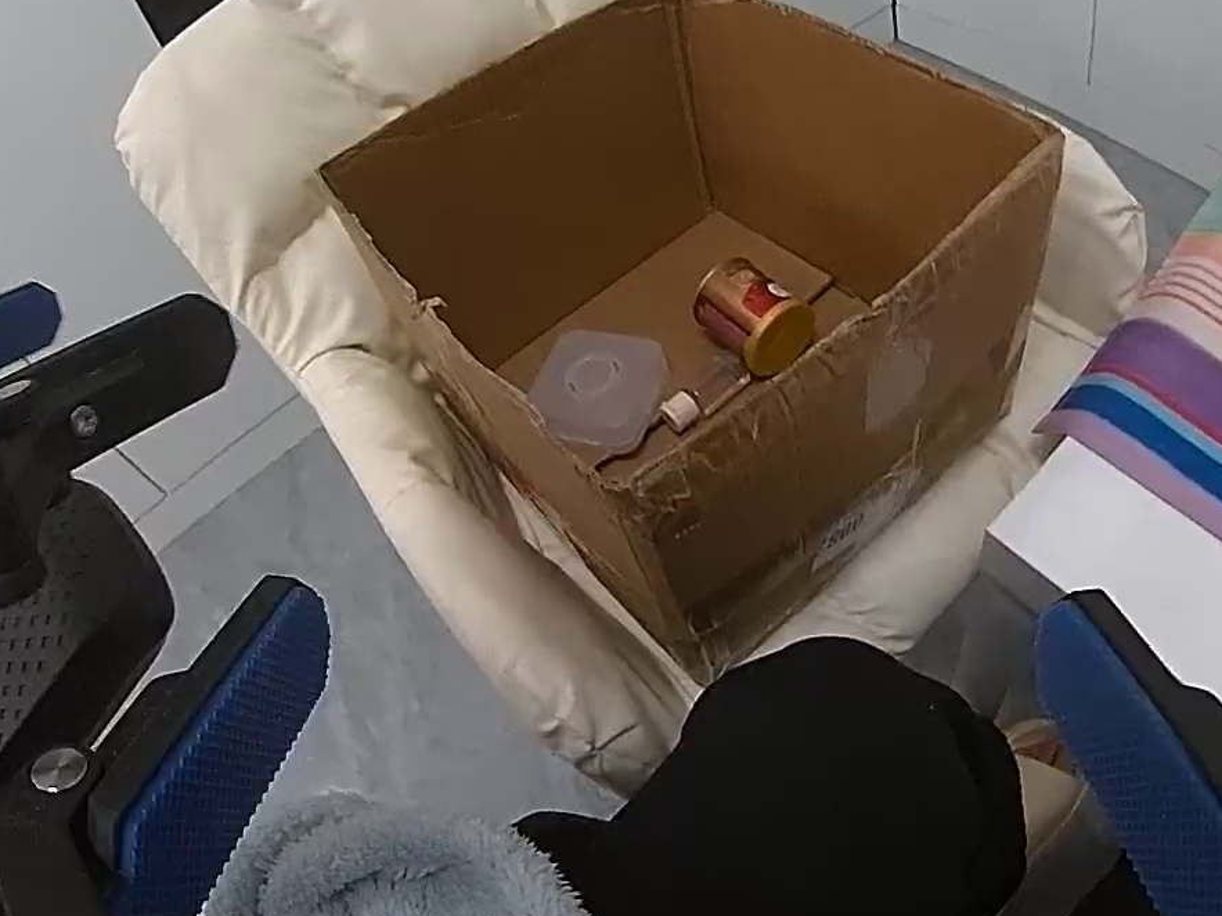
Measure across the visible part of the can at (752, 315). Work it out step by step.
Real size ≈ 5.3 cm
Opposite edges: (724, 348), (779, 285)
Size in pixels = √((779 - 724)² + (348 - 285)²) = 84 px
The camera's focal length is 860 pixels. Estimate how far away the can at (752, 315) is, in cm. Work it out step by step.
Depth = focal length · real size / size in pixels = 860 · 5.3 / 84 = 54.3 cm
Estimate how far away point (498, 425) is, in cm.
38.7
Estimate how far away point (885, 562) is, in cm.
48.5
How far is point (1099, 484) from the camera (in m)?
0.430
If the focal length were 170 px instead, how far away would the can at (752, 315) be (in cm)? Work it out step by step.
Depth = focal length · real size / size in pixels = 170 · 5.3 / 84 = 10.7 cm
